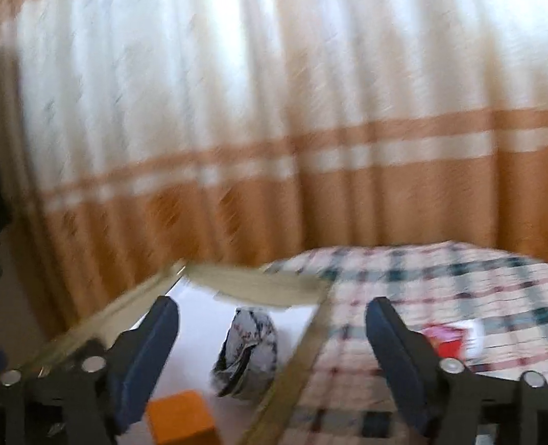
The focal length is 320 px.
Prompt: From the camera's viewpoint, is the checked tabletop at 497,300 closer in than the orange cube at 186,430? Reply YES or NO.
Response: NO.

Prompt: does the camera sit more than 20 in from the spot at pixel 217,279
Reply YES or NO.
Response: NO.

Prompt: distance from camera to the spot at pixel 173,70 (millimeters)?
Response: 606 mm.

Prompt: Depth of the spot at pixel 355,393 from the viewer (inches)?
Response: 8.4 in.

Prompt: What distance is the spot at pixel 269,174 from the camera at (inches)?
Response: 21.2 in.

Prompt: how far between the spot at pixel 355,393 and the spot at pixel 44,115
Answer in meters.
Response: 1.002 m.

